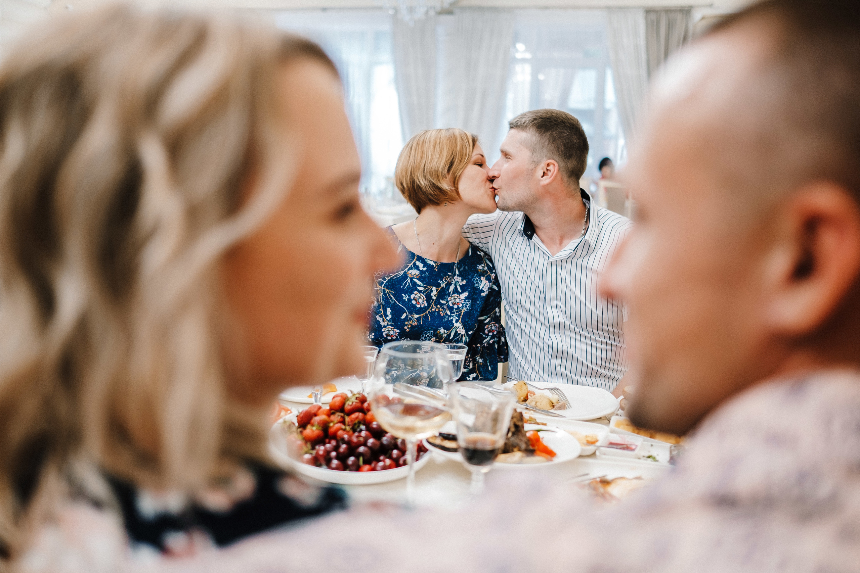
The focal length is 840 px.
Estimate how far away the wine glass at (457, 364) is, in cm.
161.9
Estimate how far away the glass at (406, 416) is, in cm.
112.1
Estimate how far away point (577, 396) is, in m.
1.579
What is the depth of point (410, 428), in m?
1.069
